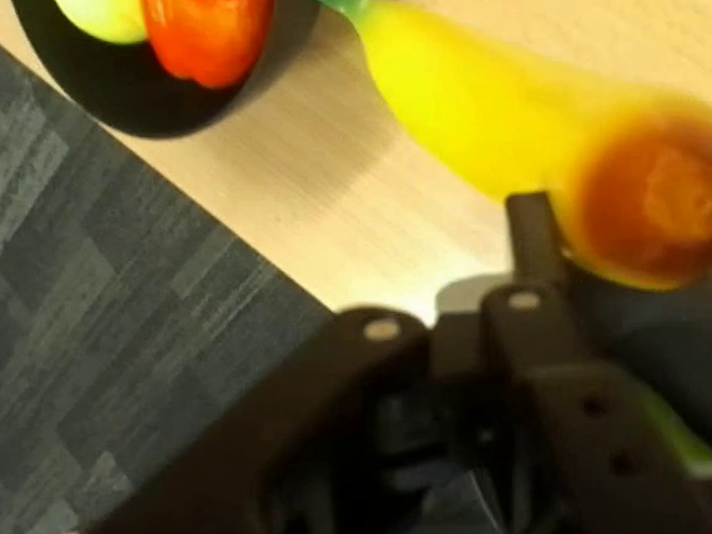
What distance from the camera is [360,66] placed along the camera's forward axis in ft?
1.509

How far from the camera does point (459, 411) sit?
4.68 inches

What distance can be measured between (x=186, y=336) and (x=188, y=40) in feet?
4.704

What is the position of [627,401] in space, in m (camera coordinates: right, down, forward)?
(0.028, 0.014, 0.093)

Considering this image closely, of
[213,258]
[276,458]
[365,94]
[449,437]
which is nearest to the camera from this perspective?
[276,458]

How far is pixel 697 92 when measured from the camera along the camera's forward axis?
0.356 meters

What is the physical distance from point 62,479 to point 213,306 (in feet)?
2.261

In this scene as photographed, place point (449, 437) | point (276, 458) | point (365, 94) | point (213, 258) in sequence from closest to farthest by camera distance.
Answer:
point (276, 458)
point (449, 437)
point (365, 94)
point (213, 258)

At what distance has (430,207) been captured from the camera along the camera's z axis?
45.5 cm

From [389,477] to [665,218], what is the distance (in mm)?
61

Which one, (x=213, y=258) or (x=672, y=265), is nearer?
(x=672, y=265)

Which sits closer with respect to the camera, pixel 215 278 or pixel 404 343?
pixel 404 343

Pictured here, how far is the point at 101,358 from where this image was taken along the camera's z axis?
1.992 m

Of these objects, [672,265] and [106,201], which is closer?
[672,265]

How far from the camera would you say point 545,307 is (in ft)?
0.390

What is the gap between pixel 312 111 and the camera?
488 millimetres

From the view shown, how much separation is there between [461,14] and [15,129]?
173.8 cm

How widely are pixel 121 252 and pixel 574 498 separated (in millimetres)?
1854

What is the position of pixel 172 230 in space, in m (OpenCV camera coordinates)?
(-0.331, -0.069, 1.769)

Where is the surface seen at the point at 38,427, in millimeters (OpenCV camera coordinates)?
(-690, 353, 2185)

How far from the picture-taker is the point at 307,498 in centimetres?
10.3

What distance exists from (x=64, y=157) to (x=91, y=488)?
719 mm

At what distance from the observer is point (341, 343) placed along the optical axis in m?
0.118
